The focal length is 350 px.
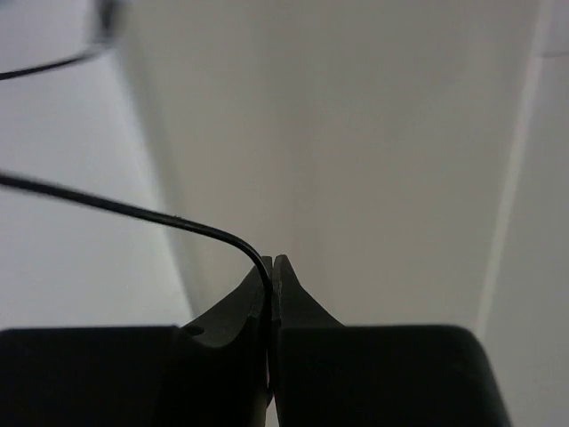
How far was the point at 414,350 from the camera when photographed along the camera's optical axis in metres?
0.032

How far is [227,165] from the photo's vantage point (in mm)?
578

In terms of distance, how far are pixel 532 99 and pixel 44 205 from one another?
0.583m

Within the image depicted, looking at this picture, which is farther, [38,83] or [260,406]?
[38,83]

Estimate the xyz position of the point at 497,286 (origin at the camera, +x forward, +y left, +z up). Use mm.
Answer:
(510, -309, -104)

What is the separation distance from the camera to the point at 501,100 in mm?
394

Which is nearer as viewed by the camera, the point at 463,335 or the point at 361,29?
the point at 463,335

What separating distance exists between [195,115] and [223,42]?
12.4cm

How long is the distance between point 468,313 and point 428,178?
240 mm

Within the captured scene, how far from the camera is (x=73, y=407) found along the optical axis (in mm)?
29

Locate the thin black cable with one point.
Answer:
(133, 211)

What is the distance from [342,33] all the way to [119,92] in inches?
13.01

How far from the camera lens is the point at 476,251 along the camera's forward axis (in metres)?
0.492

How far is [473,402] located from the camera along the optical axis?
2.9 centimetres

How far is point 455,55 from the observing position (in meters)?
0.388

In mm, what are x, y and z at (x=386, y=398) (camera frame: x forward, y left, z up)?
(29, -8, -15)

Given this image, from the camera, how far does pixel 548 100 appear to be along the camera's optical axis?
38.5cm

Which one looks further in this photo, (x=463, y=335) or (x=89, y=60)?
(x=89, y=60)
